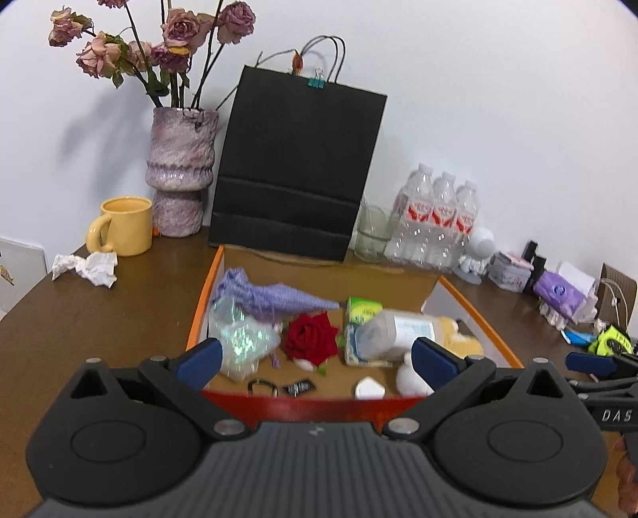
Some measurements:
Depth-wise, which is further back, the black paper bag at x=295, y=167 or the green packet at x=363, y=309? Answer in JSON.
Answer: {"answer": "black paper bag"}
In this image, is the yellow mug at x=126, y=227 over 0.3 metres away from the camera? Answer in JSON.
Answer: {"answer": true}
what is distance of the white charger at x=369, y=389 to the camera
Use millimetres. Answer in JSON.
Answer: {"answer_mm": 279}
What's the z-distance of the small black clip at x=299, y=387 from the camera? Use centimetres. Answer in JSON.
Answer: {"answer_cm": 27.5}
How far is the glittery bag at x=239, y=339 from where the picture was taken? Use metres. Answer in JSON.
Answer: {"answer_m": 0.244}
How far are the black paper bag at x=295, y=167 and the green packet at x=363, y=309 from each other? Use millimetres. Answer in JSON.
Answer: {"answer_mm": 261}
